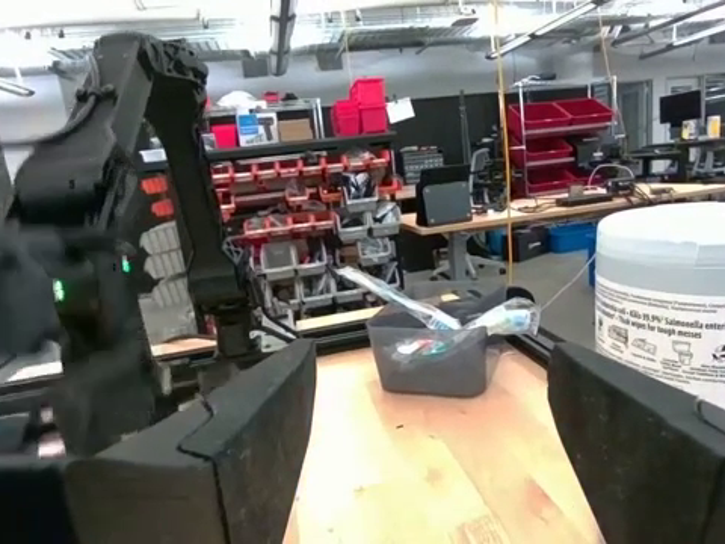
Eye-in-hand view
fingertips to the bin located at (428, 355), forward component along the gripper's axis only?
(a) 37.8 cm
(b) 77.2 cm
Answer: a
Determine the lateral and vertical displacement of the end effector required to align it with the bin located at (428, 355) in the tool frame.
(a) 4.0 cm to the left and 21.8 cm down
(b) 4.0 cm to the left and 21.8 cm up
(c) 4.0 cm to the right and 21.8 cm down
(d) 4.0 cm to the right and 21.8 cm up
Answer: c
